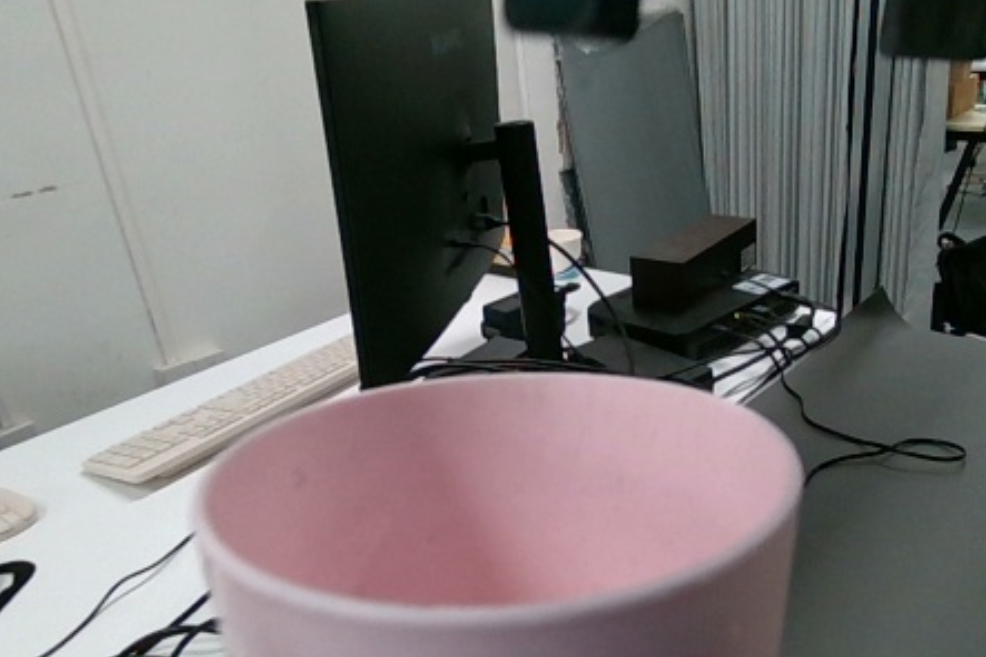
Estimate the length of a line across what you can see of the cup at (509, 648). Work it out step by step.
Actual span: about 5.7 cm
Endpoints: (228, 648), (777, 648)
Span in pixels = 777 - 228 = 549 px
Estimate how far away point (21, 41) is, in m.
1.819
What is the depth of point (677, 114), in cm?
247.6
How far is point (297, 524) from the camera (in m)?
0.109
